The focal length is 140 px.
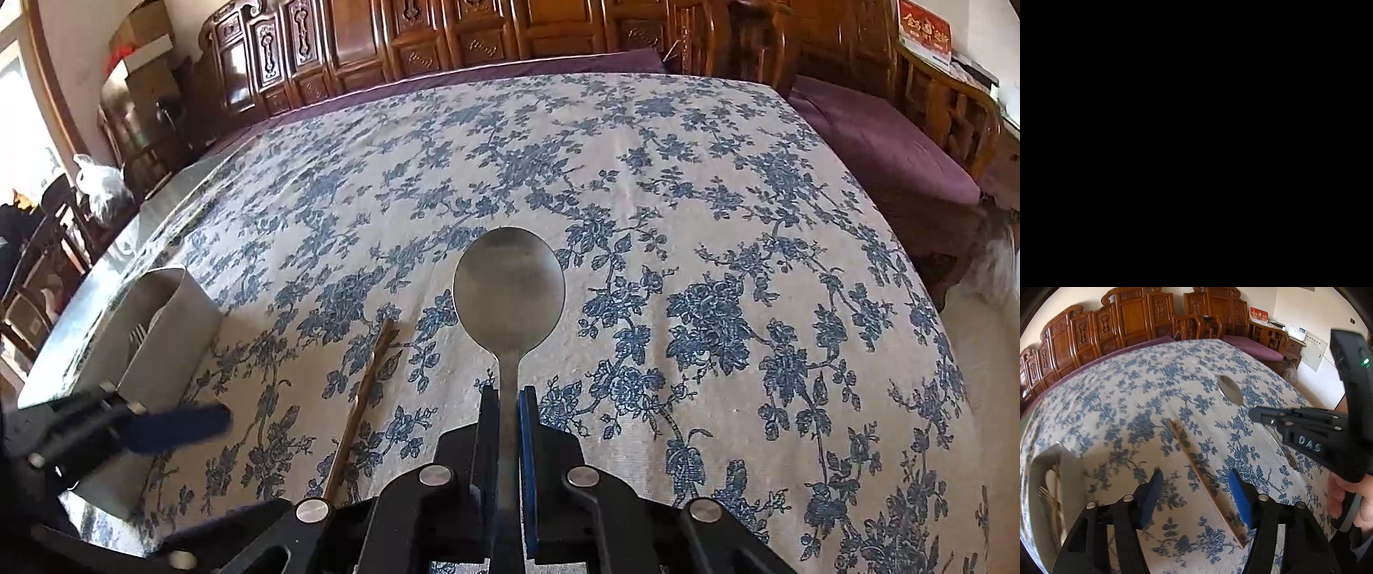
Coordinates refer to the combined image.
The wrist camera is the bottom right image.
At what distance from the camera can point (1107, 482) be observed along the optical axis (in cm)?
15.3

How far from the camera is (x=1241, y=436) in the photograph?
8.13 inches

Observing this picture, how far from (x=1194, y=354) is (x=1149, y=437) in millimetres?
346

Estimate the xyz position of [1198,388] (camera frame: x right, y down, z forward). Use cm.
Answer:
(0.4, -10.3, 27.5)

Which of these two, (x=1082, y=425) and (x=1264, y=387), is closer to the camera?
(x=1082, y=425)

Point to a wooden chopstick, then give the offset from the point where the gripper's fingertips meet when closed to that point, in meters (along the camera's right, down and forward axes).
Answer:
(1192, 462), offset (-0.005, -0.001, 0.046)

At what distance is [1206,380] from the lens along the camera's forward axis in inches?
11.61

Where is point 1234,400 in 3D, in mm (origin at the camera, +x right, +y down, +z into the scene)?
(52, -50, 174)

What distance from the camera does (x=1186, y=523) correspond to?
0.133 metres

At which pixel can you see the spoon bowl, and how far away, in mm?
[1229,390], 174 mm

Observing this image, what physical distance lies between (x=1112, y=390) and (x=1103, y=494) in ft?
0.830

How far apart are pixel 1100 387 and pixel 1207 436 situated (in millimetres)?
325

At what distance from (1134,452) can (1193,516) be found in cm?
12.1

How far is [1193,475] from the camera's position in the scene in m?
0.168

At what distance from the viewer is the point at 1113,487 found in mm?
150

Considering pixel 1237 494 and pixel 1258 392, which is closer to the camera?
pixel 1237 494

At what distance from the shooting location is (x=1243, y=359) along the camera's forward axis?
400mm

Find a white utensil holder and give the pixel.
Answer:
[1071,470]

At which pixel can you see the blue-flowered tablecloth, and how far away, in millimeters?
(1130, 386), 280 millimeters

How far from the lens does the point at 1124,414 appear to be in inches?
8.89

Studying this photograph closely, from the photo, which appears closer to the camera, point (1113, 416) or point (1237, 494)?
point (1237, 494)
